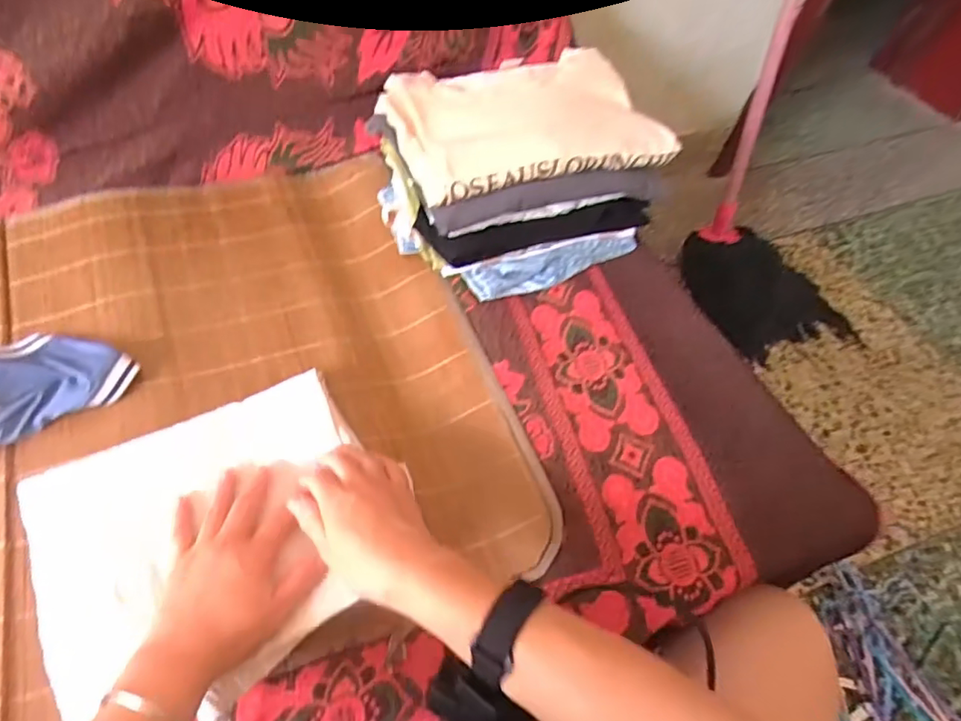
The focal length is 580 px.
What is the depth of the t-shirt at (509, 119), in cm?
64.1
